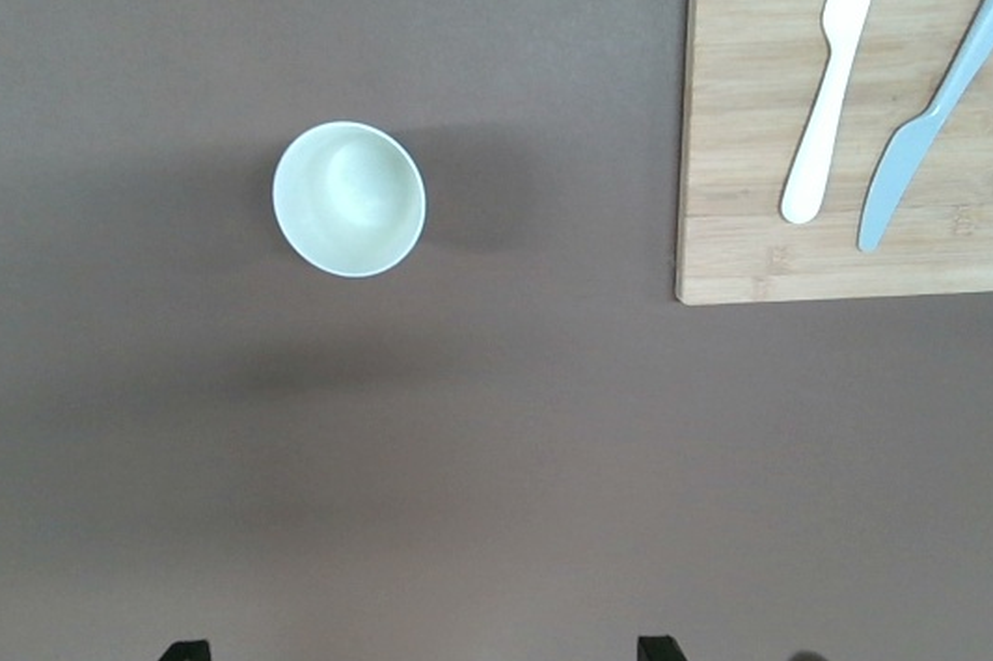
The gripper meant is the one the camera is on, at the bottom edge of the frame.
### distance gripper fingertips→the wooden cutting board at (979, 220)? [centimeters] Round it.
about 44 centimeters

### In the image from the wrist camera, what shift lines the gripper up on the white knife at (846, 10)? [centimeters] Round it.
right: 21 centimeters, up: 23 centimeters

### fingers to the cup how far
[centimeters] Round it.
about 33 centimeters

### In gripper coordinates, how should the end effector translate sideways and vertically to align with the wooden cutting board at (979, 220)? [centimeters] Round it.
right: 31 centimeters, up: 13 centimeters

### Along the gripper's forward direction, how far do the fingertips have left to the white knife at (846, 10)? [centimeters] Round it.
about 24 centimeters

